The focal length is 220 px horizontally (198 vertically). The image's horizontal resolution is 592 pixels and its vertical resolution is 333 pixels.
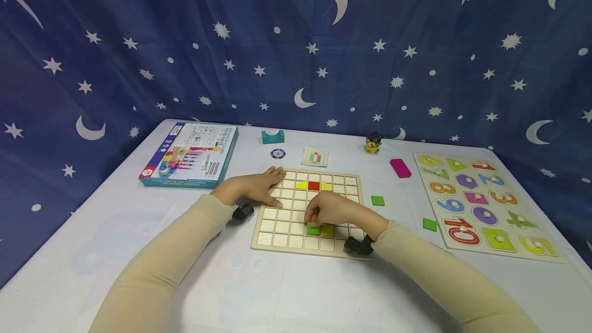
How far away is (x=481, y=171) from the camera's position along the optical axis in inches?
23.14

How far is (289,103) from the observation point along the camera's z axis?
23.66 inches

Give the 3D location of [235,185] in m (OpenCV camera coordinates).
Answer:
(-0.110, 0.038, 0.399)

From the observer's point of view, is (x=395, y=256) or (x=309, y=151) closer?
(x=395, y=256)

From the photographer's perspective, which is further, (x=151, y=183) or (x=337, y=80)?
(x=337, y=80)

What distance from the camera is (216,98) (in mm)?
594

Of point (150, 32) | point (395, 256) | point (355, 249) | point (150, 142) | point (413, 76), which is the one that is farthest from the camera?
point (150, 142)

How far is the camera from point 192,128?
0.59 metres

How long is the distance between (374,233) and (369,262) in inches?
4.18

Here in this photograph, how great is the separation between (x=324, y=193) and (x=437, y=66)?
43.0 cm

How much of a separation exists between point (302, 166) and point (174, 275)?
0.36 meters

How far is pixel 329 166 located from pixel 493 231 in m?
0.37

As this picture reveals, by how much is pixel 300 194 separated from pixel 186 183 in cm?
24.8

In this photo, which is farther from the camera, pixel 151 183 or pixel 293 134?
pixel 293 134

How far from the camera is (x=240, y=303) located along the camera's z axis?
1.118 feet

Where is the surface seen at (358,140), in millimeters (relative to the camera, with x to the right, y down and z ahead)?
(188, -87, 661)

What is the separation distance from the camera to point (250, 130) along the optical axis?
66.2 centimetres

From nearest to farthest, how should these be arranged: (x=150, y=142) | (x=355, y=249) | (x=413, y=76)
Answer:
1. (x=355, y=249)
2. (x=413, y=76)
3. (x=150, y=142)

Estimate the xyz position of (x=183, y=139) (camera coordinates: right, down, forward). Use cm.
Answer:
(-28.4, -7.7, 55.9)

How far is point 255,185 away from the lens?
426 mm

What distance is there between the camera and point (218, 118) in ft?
2.13

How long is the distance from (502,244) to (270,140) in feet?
1.88

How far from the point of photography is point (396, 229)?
322 mm
